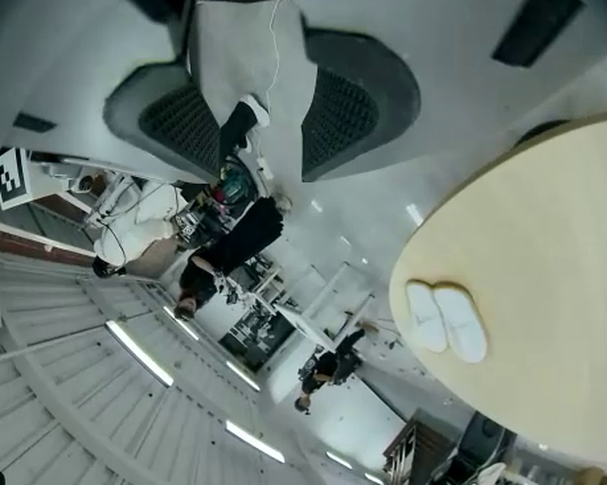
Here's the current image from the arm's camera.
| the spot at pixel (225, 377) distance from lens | 13.4 ft |
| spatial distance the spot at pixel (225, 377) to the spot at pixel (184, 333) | 5.2 ft |
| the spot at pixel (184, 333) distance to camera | 13.5 ft |
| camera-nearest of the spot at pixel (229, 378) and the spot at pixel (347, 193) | The spot at pixel (347, 193) |
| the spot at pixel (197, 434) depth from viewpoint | 5.9 ft |
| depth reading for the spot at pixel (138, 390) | 5.3 ft |
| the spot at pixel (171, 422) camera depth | 5.3 ft |
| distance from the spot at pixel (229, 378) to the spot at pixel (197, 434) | 8.1 ft |
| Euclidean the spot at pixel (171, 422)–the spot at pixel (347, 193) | 11.2 ft |
